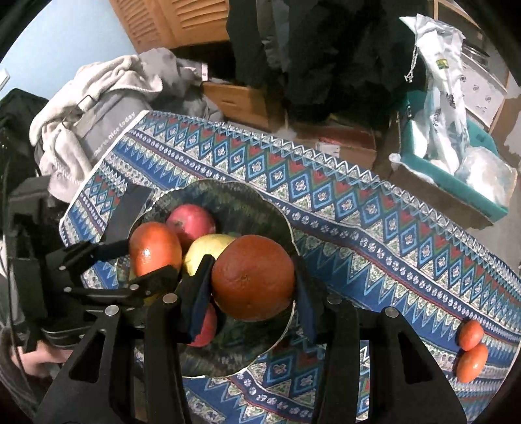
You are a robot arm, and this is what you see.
**Question:** How wide is the orange near <254, 273> from the gripper's point of view? Reply in plain English.
**Answer:** The real-world width of the orange near <254, 273> is close to 4.3 cm.

**Question:** Find the distance between the orange near <254, 273> and the camera. Reply in plain English.
**Answer:** The orange near <254, 273> is at a depth of 9.1 cm.

